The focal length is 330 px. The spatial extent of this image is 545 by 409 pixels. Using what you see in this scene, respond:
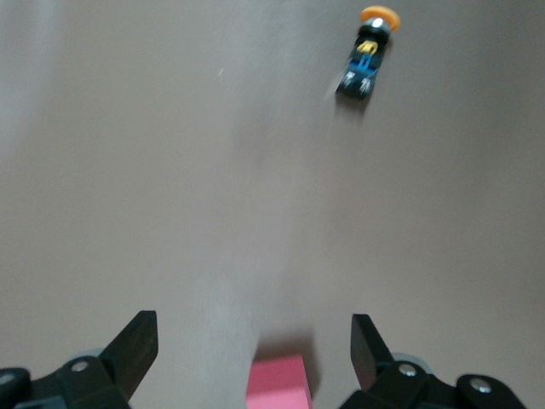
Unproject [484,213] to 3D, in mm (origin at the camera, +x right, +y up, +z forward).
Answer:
(223, -6, 347)

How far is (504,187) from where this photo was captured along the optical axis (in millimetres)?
344

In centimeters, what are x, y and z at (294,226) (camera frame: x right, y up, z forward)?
(2.0, -1.9, 35.6)

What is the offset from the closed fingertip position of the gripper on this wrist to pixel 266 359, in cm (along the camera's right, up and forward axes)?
(0.1, -10.8, 20.7)

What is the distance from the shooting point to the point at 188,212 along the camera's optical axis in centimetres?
35.8

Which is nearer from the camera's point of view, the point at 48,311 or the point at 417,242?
the point at 417,242

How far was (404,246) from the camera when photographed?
354 millimetres

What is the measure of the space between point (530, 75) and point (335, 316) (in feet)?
1.049

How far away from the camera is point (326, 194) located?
351mm

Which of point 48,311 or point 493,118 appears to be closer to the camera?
point 493,118

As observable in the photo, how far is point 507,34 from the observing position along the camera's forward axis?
0.327 meters

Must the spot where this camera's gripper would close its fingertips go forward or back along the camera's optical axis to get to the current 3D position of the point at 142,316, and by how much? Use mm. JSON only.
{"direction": "back", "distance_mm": 23}

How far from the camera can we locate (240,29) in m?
0.335

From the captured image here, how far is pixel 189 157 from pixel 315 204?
0.469 feet

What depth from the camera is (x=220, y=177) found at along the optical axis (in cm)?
35.3

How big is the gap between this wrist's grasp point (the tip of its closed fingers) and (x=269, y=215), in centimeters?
19.9

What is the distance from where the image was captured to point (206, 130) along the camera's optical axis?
0.348 m

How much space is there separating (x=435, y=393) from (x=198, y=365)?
0.333 m

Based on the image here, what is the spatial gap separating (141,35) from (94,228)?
21.2cm

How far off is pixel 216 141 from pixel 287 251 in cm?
14.0

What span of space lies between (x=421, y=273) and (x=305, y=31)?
11.12 inches

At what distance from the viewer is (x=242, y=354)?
14.68 inches

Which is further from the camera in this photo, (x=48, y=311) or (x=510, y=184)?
(x=48, y=311)

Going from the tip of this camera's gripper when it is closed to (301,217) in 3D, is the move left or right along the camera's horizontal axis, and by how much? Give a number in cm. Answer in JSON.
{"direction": "right", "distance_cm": 3.8}

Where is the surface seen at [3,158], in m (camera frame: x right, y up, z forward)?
(-0.296, 0.055, 0.357)
